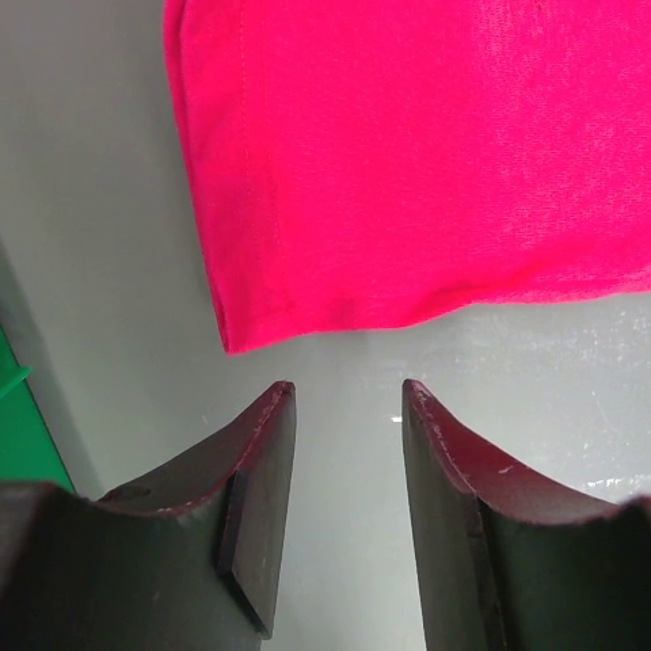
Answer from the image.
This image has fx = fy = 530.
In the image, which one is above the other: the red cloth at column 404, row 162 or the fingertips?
the red cloth at column 404, row 162
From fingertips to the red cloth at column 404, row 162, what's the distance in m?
0.067
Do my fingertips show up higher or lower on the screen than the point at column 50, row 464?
higher
